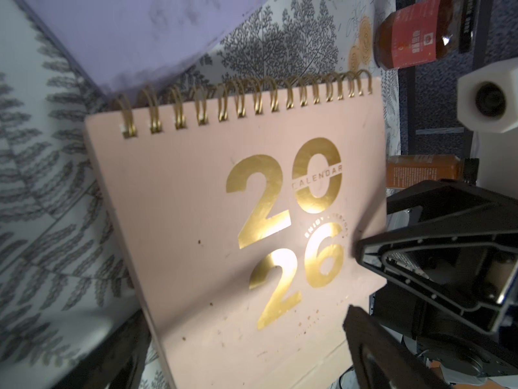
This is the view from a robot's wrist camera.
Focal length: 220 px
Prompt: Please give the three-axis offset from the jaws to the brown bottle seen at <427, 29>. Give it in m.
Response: 0.191m right / 0.129m up / 0.215m forward

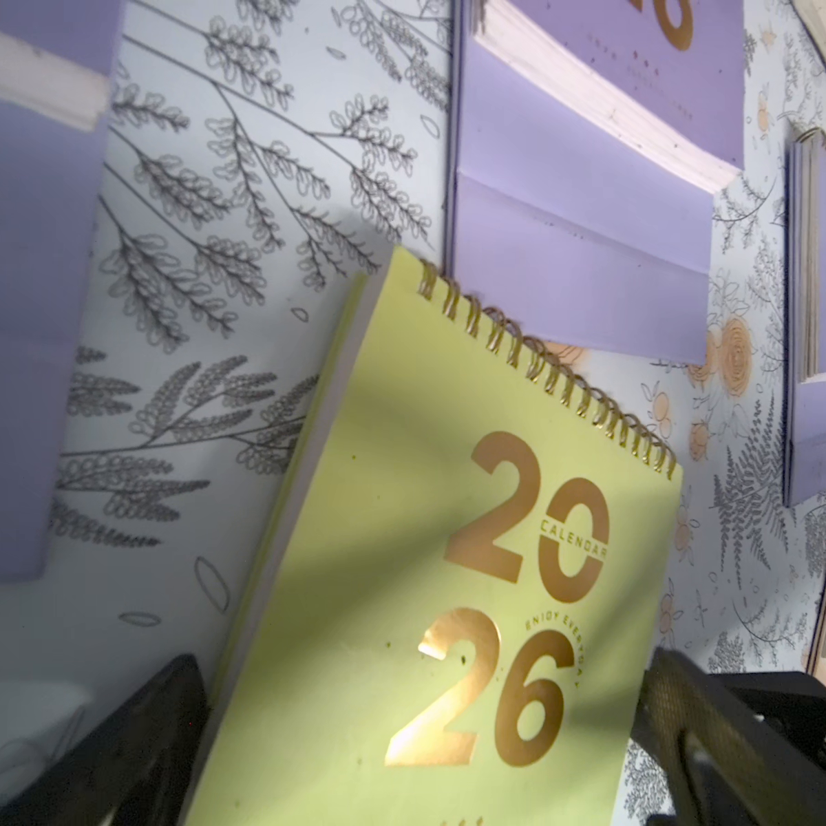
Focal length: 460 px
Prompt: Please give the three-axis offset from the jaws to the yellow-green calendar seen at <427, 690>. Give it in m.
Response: 0.001m right / 0.023m down / 0.012m forward

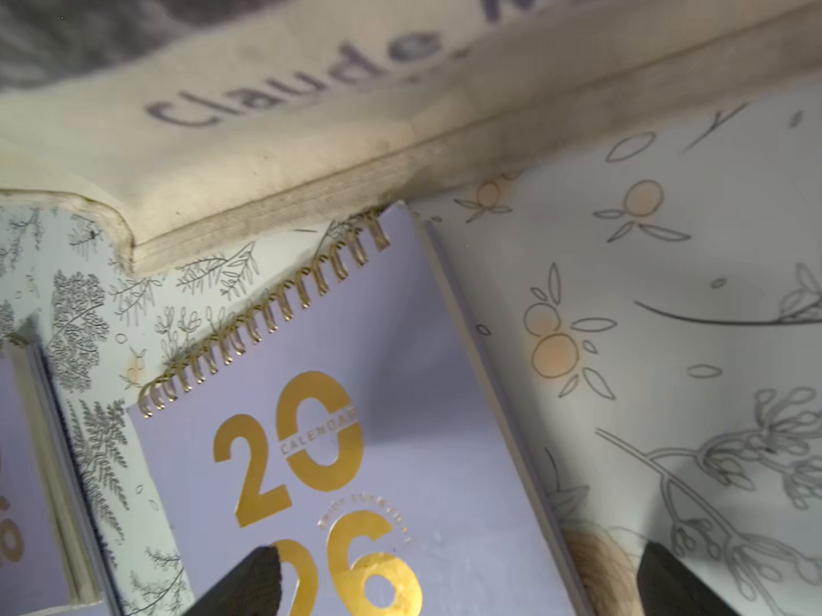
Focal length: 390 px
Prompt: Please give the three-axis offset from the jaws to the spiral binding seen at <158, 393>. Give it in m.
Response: 0.122m left / 0.002m up / 0.069m forward

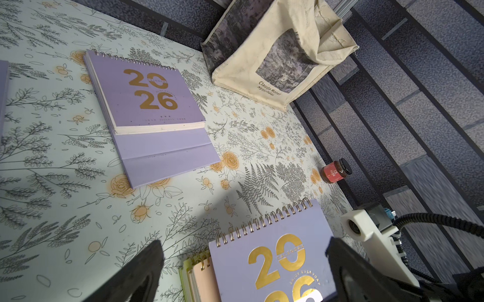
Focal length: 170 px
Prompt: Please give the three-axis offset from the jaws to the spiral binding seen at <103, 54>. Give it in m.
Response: 0.226m left / 0.093m up / 0.244m forward

